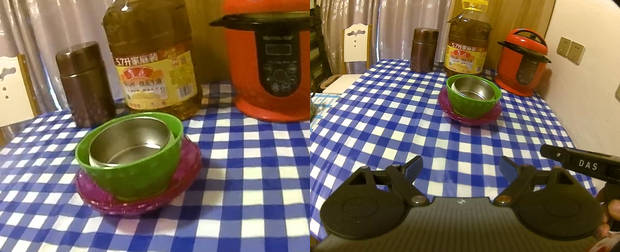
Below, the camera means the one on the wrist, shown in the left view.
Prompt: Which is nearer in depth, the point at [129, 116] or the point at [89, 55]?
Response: point at [129, 116]

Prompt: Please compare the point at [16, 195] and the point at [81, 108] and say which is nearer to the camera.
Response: point at [16, 195]

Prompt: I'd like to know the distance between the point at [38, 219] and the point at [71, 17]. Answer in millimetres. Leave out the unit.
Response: 1438

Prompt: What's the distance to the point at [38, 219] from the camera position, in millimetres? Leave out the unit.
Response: 422

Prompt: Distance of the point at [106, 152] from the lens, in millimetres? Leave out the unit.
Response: 419

